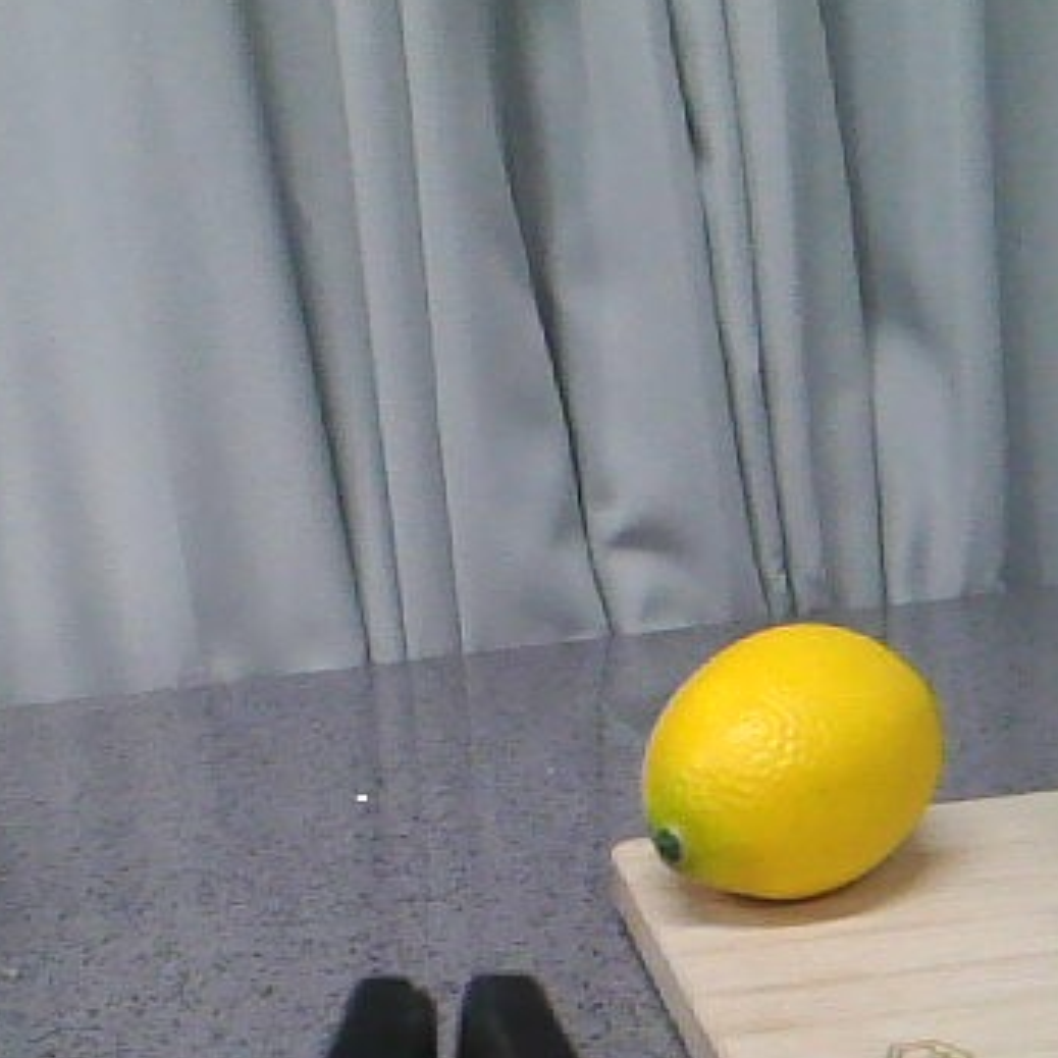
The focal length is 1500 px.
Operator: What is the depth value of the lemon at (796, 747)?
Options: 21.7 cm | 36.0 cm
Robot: 36.0 cm
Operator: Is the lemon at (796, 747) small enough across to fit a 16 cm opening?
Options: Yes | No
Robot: Yes
